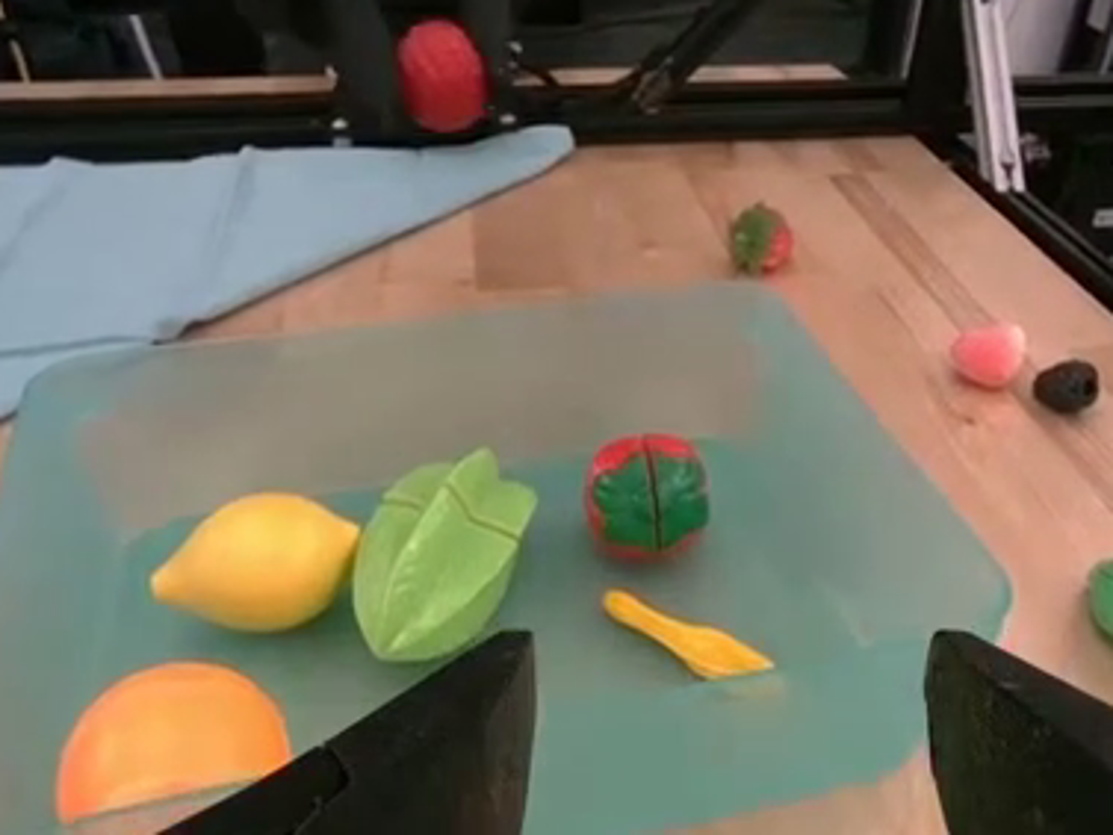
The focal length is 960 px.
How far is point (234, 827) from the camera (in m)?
0.062
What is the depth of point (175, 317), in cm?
45.0
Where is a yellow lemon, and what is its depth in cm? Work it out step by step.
Pixel: (249, 573)
Edges: (192, 534), (339, 589)
Apparent size = √((339 - 192)² + (589 - 534)²) = 157 px
Physical size ≈ 4.6 cm
Distance = focal length · physical size / apparent size = 960 · 4.6 / 157 = 28.1 cm
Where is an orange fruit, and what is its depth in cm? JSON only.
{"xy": [178, 733], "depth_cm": 21.7}
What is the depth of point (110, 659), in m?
0.295
